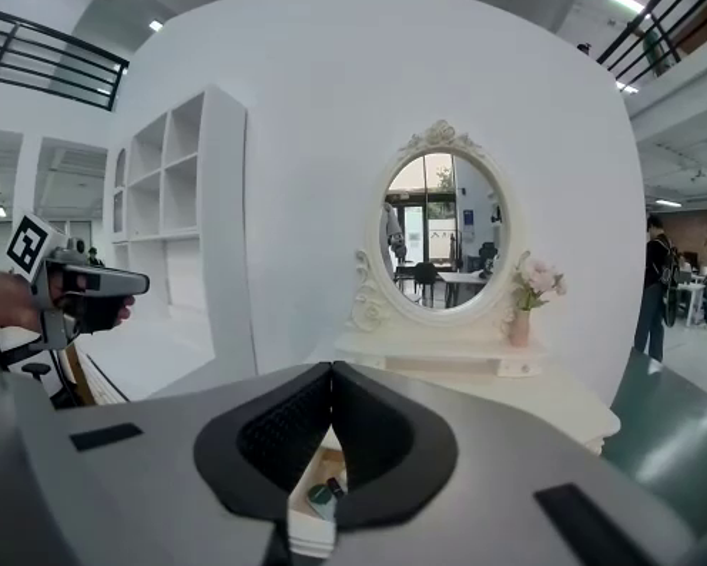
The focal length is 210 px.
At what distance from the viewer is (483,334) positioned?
2.359ft

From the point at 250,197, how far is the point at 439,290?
866mm

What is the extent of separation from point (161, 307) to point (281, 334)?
2.931 ft

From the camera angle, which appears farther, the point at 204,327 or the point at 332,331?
the point at 204,327

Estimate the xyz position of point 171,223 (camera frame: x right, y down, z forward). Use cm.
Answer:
(-80.9, -25.5, 75.6)

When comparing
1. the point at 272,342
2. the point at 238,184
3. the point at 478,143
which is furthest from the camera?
the point at 272,342

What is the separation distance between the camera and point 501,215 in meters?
0.652

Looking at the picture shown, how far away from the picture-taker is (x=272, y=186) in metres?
0.814

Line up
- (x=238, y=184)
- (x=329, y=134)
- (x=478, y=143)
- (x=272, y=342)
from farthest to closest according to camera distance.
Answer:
(x=272, y=342)
(x=238, y=184)
(x=329, y=134)
(x=478, y=143)

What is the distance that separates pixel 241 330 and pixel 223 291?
0.218m

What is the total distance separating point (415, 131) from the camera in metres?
0.649

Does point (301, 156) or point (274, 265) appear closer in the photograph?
point (301, 156)

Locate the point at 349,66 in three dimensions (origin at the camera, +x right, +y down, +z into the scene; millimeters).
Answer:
(4, -868, 632)

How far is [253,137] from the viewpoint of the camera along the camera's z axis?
0.790 meters

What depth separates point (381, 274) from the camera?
0.753 meters

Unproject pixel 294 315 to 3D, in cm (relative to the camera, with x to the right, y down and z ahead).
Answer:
(-25.3, 14.4, 91.0)

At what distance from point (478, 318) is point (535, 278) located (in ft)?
0.781

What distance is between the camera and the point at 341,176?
2.448ft

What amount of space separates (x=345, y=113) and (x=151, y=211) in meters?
1.199

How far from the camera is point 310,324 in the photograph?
0.901 m

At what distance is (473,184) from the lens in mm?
657

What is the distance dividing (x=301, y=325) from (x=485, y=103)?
1131mm

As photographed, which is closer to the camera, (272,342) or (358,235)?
(358,235)
